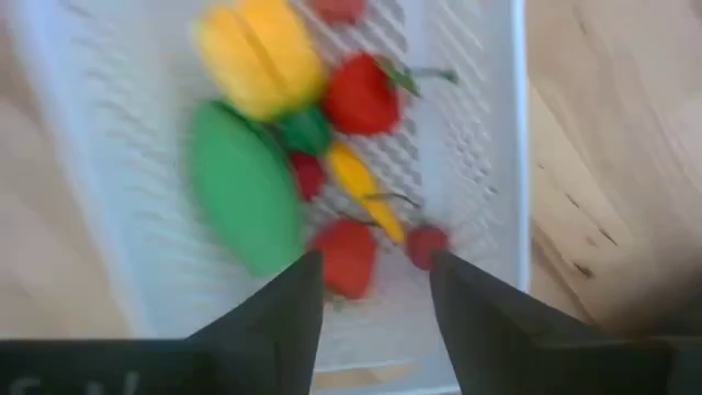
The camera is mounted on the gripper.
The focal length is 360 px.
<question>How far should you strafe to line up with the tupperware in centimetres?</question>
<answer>6.4 centimeters to the right or so.</answer>
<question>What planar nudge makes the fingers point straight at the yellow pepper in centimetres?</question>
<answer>Move 4.7 centimeters to the left and 6.1 centimeters up to align with the yellow pepper.</answer>
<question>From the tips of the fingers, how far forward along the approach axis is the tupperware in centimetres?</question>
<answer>That'd be 10.4 centimeters.</answer>
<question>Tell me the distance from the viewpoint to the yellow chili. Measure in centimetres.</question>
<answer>Its depth is about 20.0 centimeters.</answer>
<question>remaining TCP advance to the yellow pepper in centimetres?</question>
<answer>6.4 centimeters along the approach axis.</answer>
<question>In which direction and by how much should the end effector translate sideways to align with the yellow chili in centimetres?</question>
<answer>0.3 centimeters to the left, more or less.</answer>
